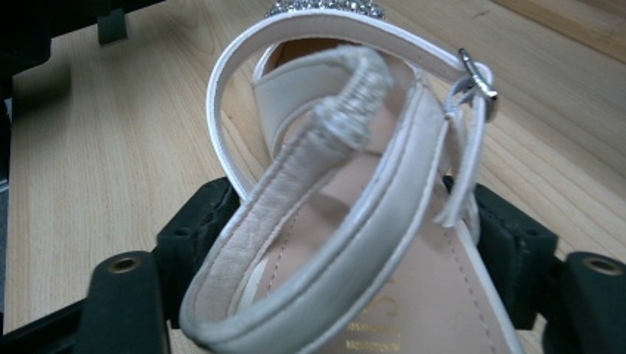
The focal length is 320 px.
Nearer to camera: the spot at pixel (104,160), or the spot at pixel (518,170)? The spot at pixel (518,170)
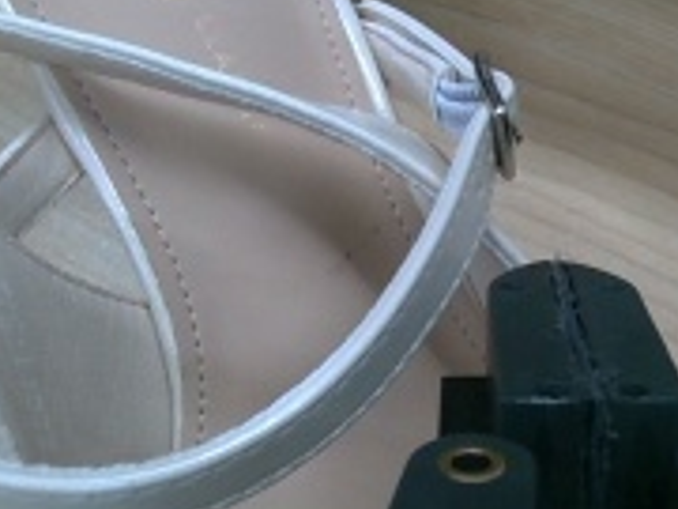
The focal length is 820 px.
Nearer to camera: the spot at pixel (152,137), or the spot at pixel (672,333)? The spot at pixel (152,137)
